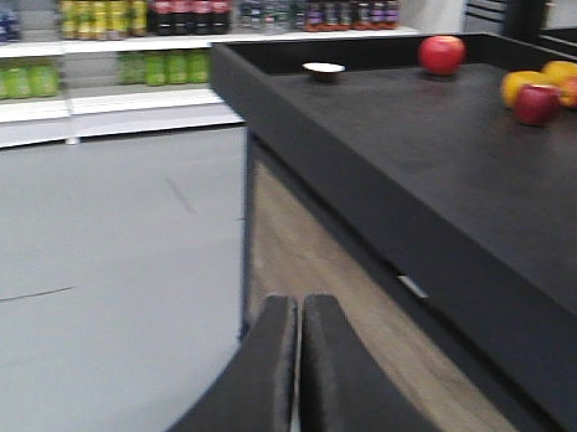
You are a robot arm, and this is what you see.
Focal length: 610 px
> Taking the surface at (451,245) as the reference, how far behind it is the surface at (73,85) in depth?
251 cm.
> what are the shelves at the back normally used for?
they're for storing or displaying things like bottles and jars.
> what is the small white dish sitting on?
it's on the black countertop, near its far left corner.
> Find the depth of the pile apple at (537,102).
105 cm.
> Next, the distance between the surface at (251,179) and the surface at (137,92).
190 cm.
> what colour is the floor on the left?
light grey
